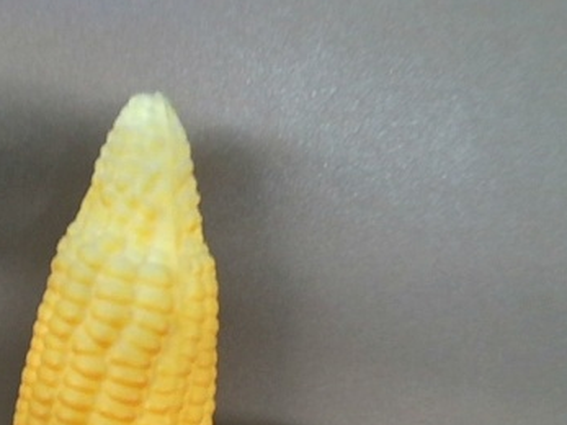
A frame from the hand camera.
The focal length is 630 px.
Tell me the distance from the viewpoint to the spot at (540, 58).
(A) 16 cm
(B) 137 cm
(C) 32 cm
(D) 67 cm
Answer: A
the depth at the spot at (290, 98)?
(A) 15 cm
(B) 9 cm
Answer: A
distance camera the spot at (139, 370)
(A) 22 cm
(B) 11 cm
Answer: B
